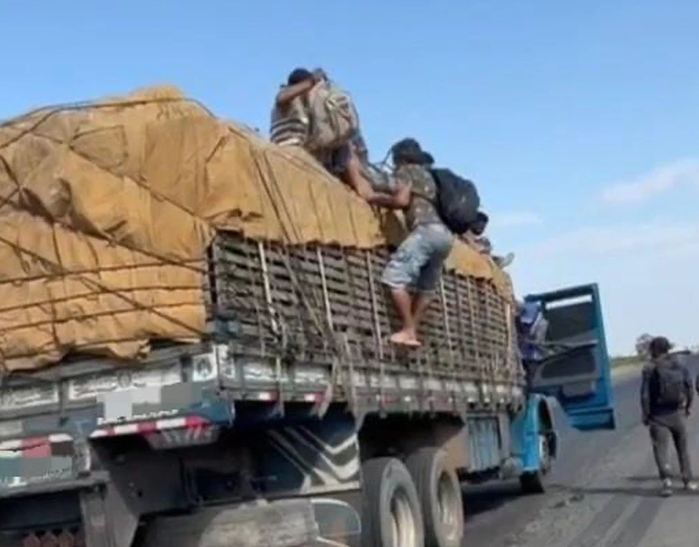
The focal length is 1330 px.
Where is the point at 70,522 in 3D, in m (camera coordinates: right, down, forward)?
(-1.49, 1.33, 7.13)

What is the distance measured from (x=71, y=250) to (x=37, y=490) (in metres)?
1.28

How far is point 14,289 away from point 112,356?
0.78 meters

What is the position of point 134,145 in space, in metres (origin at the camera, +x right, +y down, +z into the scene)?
(-1.16, -0.69, 7.23)

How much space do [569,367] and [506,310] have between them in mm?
1988

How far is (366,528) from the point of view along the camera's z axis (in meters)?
8.79

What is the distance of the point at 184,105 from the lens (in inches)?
293

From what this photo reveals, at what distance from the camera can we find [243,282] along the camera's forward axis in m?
7.31

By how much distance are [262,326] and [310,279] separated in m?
1.07

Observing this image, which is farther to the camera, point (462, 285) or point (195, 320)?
point (462, 285)

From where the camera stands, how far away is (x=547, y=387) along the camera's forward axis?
54.3 feet

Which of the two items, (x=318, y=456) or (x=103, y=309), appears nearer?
(x=103, y=309)

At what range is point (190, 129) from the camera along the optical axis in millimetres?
7320

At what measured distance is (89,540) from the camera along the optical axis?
6897 millimetres

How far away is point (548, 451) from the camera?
1645cm

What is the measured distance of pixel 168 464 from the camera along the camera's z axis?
7.54 metres

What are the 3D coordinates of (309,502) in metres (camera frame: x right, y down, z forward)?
(-0.23, 1.35, 7.84)

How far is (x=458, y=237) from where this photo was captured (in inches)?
497

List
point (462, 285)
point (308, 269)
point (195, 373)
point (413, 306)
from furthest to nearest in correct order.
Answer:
point (462, 285)
point (413, 306)
point (308, 269)
point (195, 373)

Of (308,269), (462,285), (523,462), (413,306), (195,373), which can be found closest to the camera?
(195,373)

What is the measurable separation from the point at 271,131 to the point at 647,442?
12302mm

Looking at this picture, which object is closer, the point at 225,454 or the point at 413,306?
the point at 225,454

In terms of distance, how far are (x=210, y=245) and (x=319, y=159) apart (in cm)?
393
